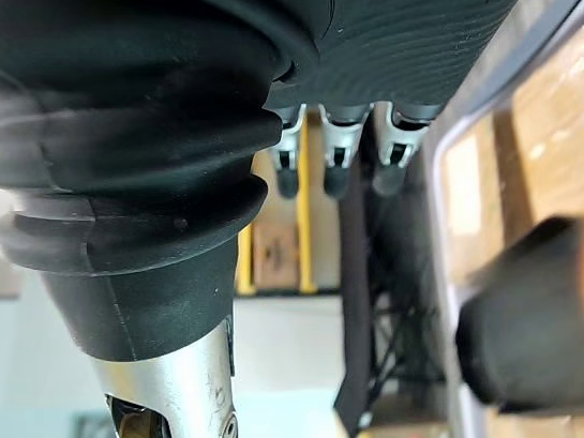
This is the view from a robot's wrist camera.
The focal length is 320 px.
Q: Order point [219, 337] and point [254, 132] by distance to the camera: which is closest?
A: Point [254, 132]
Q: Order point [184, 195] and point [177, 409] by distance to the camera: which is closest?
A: Point [184, 195]
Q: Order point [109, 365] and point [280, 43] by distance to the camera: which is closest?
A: Point [280, 43]
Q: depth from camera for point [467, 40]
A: 6.7 cm
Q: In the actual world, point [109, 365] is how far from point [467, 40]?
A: 11.0 cm
